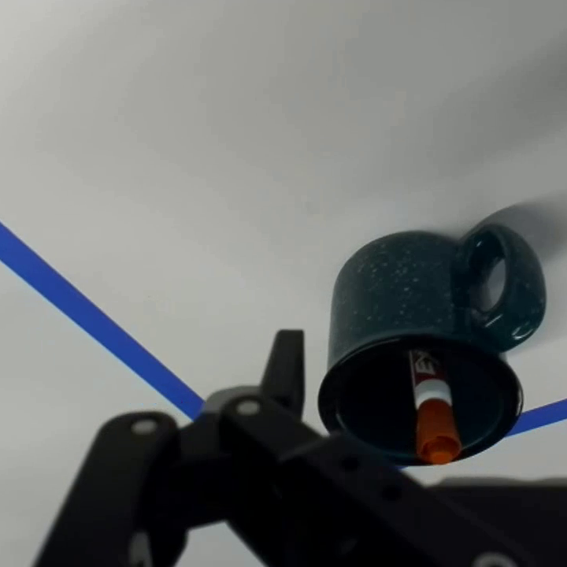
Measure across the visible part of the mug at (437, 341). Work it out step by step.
Physical size ≈ 9.1 cm
Edge pixels: (330, 327), (506, 351)
Size in the image = √((506 − 330)² + (351 − 327)²) = 178 px
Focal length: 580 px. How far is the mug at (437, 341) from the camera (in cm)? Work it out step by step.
Distance = focal length × physical size ÷ size in the image = 580 × 9.1 ÷ 178 = 29.7 cm
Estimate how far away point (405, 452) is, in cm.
32.3
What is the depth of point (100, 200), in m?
0.33
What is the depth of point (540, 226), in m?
0.33
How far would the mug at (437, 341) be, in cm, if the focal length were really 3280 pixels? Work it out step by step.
Distance = focal length × physical size ÷ size in the image = 3280 × 9.1 ÷ 178 = 167.7 cm
